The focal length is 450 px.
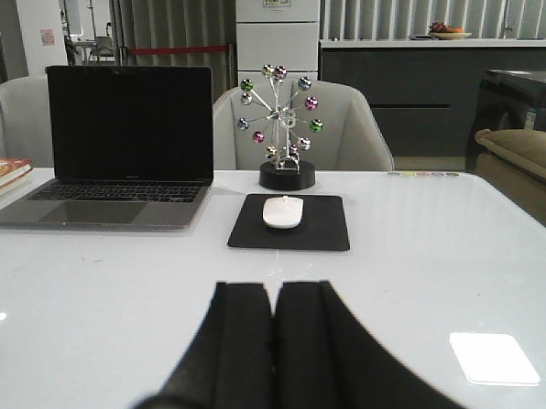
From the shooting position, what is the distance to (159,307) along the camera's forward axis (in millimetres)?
468

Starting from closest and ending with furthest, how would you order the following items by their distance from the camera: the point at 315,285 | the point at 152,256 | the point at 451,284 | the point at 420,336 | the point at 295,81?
the point at 315,285 < the point at 420,336 < the point at 451,284 < the point at 152,256 < the point at 295,81

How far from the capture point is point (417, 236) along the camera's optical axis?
2.055 ft

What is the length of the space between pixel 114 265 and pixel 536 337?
45.6 cm

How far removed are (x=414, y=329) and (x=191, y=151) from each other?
520mm

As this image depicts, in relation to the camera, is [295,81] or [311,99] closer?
[311,99]

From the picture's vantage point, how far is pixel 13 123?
3.854 feet

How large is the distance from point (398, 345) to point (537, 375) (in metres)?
0.110

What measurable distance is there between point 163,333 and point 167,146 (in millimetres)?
458

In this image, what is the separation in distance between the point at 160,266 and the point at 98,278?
0.233 feet

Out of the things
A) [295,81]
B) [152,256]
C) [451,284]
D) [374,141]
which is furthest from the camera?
[295,81]

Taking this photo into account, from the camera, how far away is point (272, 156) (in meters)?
0.839

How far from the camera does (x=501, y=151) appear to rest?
4.976 ft

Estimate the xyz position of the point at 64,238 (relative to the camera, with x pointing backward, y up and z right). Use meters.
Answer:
(-0.622, -0.047, -0.287)

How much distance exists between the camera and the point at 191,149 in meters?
0.816

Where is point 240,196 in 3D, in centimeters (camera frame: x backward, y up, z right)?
(-78.0, 1.4, -5.6)

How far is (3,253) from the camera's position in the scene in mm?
580

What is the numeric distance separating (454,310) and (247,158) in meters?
0.696

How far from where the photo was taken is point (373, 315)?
0.458 m

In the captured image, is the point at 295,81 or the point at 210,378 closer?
the point at 210,378

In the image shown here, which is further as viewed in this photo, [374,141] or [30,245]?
[374,141]

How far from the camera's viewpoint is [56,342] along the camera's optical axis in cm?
41.8

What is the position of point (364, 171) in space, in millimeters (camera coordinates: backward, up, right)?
(-898, 66, 181)
